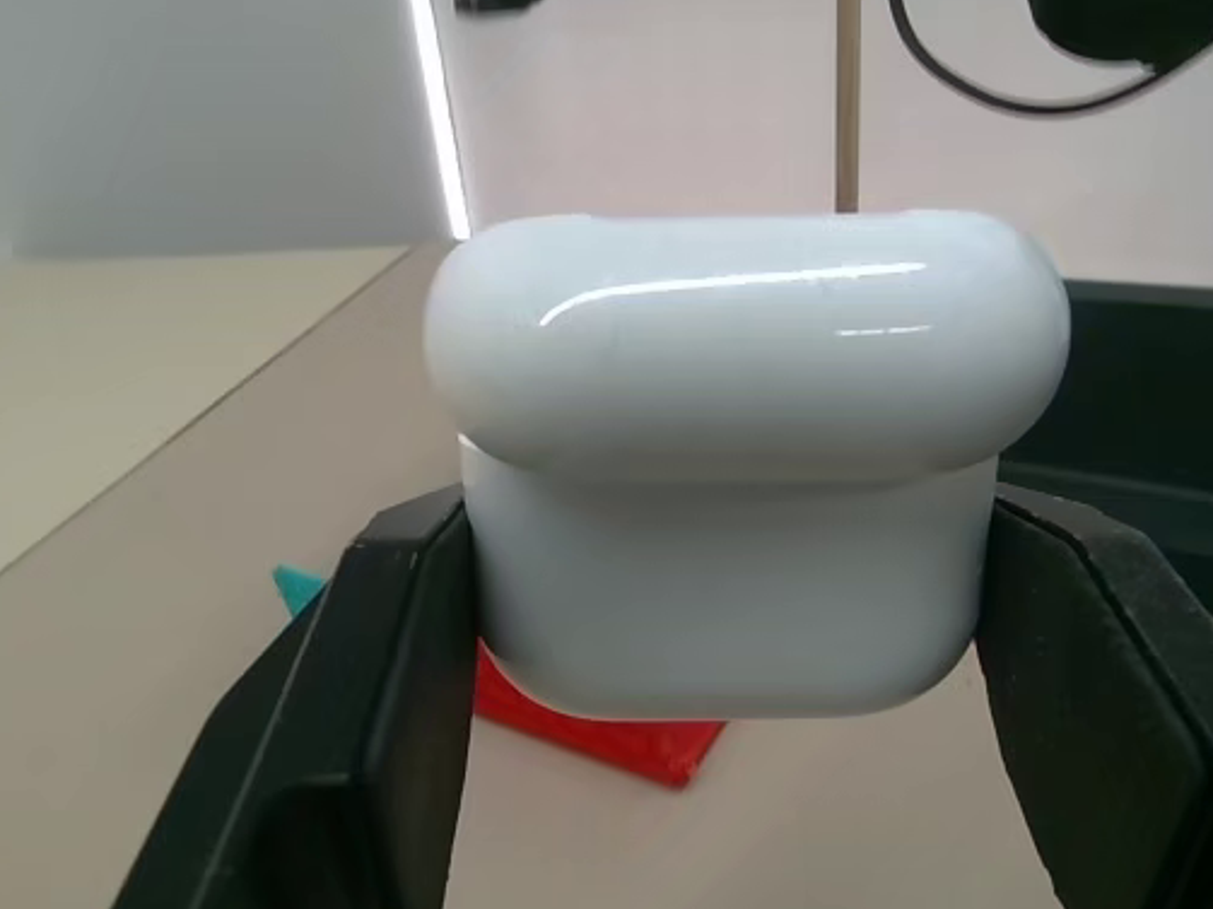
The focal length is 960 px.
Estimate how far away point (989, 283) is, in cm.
7.2
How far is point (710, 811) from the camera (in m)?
0.238
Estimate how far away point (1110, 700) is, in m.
0.068
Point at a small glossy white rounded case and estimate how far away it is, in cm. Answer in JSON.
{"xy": [734, 425], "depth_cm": 7.4}
